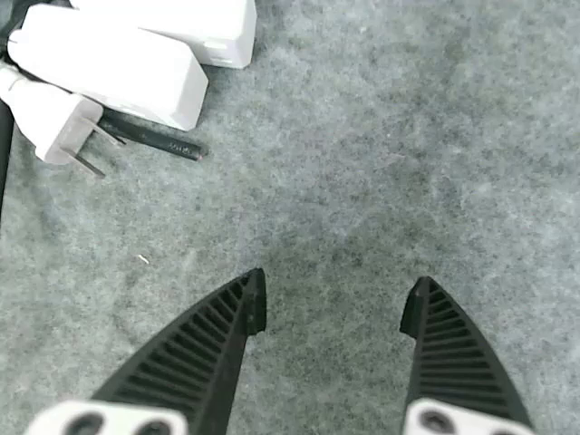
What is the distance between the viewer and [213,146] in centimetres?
14.3

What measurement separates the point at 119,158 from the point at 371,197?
8.8 cm

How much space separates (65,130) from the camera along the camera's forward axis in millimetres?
129

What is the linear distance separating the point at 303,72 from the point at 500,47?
7.2 centimetres

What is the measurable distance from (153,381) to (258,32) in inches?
4.74

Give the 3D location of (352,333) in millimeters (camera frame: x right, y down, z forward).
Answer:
(18, 39, 136)

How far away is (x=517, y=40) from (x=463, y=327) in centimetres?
11.1

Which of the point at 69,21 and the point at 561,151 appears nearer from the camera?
the point at 69,21

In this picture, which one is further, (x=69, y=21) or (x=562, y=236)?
(x=562, y=236)

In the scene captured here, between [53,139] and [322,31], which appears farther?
[322,31]

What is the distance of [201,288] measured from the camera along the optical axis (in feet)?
0.450

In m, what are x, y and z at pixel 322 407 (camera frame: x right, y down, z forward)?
(0.007, 0.062, 0.133)

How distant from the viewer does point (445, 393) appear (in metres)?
0.078

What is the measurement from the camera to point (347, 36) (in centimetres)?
14.8

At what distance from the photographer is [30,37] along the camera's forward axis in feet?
0.390

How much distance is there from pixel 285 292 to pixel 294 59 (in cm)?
8.2

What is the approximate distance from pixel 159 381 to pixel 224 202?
0.231 feet

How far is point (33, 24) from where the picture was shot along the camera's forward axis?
0.119 m

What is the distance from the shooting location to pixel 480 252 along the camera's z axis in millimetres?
140

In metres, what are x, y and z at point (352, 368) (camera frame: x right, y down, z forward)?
(0.017, 0.049, 0.135)

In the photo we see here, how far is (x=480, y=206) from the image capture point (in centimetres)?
14.1
